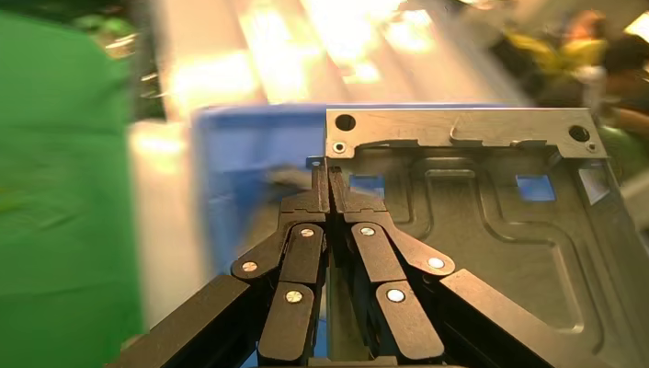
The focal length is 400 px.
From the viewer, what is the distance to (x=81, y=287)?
47.8 centimetres

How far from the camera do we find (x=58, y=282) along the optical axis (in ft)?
1.540

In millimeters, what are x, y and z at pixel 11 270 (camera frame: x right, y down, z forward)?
(-369, 102, 454)

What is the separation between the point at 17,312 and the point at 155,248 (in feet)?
0.556

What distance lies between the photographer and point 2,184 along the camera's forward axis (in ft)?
1.657

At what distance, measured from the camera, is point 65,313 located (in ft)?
1.489

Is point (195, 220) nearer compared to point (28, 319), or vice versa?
point (28, 319)

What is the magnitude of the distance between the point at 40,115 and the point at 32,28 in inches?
8.08

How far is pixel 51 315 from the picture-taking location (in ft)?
1.463

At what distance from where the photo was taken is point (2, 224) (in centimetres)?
47.8

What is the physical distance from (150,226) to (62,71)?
13.01 inches

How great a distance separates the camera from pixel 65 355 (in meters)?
0.430

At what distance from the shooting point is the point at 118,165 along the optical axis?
23.62 inches

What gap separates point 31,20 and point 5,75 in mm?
151

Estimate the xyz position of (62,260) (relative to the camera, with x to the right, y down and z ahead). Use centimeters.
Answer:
(-32.8, 9.6, 48.5)

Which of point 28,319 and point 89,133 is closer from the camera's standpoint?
point 28,319
